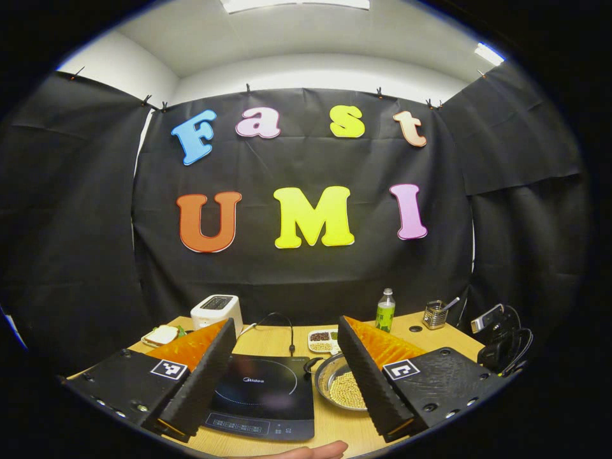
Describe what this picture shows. A two-jawed gripper reaches over a wooden table holding a cooktop, a pan and other items, in front of a black curtain with colourful letters spelling "Fast UMI".
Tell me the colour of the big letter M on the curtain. The letter M is yellow.
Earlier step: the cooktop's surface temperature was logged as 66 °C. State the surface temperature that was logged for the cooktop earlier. 66 °C
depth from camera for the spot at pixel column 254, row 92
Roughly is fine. 878 millimeters
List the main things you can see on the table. There is a black induction cooktop, a metal pan of small yellowish pieces, a bottle, a white appliance, a small divided tray and a wire-mesh holder.
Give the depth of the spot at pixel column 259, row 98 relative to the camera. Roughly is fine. 878 millimeters
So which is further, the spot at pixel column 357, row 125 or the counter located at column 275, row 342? the spot at pixel column 357, row 125
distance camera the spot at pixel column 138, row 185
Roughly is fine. 741 millimeters
